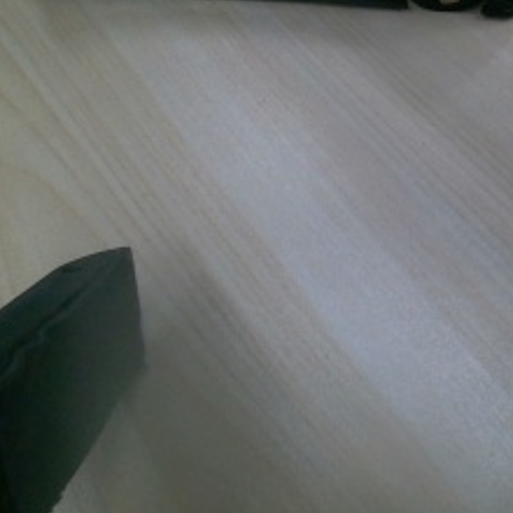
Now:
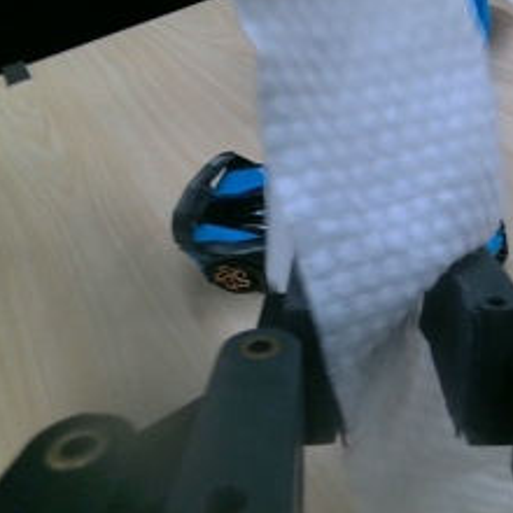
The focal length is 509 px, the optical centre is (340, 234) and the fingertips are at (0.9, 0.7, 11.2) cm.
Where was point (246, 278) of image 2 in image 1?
out of view
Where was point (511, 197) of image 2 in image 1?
out of view
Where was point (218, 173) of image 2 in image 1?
out of view
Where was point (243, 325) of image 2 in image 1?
[137, 50]
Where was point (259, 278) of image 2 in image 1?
out of view
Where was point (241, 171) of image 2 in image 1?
out of view
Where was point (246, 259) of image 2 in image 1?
out of view
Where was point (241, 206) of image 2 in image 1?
out of view
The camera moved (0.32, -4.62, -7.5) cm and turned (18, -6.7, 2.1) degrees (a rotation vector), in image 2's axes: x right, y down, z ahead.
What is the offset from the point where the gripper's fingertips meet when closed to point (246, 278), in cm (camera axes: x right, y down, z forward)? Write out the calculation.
Match in image 1: out of view, so can't triangulate
Depth ≈ 23.3 cm
Right of the camera = (x - centre x) × depth / focal length = (246 - 340) × 23.3 / 509 = -4.3 cm
Down from the camera = (y - centre y) × depth / focal length = (278 - 234) × 23.3 / 509 = 2.0 cm
From the fingertips = (right, down, depth) - fingertips = (-4.3, 2.0, 23.3) - (0.9, 0.7, 11.2) = (-5.2, 1.3, 12.1) cm
Between the fingers? no
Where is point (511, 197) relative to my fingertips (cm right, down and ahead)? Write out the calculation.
Match in image 1: out of view, so can't triangulate
Depth ≈ 26.3 cm
Right of the camera = (x - centre x) × depth / focal length = (511 - 340) × 26.3 / 509 = 8.8 cm
Down from the camera = (y - centre y) × depth / focal length = (197 - 234) × 26.3 / 509 = -1.9 cm
From the fingertips = (right, down, depth) - fingertips = (8.8, -1.9, 26.3) - (0.9, 0.7, 11.2) = (7.9, -2.6, 15.1) cm
Between the fingers? no
